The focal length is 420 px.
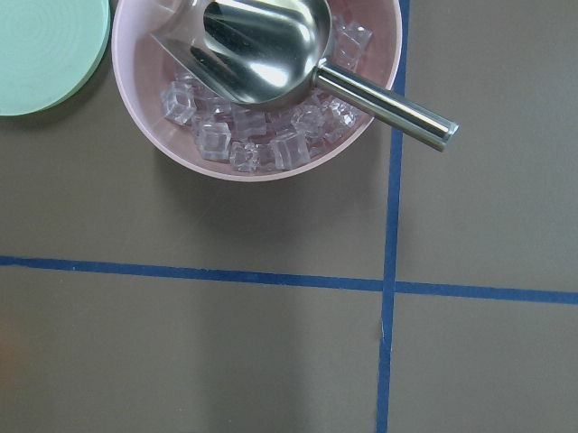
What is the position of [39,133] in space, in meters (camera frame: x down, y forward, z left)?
(-0.079, 0.398, 0.240)

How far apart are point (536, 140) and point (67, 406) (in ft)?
1.59

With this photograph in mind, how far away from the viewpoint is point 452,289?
1.186 feet

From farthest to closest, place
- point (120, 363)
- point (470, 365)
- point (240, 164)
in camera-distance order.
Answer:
point (120, 363) > point (470, 365) > point (240, 164)

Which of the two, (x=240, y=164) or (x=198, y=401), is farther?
(x=198, y=401)

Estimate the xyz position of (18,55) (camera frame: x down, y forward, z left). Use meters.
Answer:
(-0.154, 0.399, 0.261)

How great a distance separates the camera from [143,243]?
0.39 meters

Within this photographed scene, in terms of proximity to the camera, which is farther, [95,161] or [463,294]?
[95,161]

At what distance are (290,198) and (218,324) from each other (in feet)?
0.43

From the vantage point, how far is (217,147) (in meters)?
0.33

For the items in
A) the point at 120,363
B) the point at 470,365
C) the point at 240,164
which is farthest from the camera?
the point at 120,363

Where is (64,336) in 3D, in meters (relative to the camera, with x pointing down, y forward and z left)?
(0.113, 0.388, 0.210)

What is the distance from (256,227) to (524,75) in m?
0.27

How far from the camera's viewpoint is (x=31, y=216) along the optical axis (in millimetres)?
395

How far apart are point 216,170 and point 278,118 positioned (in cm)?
6.7

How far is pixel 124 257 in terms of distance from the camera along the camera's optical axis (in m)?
0.39

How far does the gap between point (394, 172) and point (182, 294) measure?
0.720 feet

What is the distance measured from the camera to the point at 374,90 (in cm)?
26.2

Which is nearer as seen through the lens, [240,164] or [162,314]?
[240,164]

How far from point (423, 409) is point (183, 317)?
8.86 inches

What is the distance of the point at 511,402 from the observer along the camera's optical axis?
35.4 centimetres

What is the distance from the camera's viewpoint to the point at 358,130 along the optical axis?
0.28 m

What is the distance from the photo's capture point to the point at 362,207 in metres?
0.37
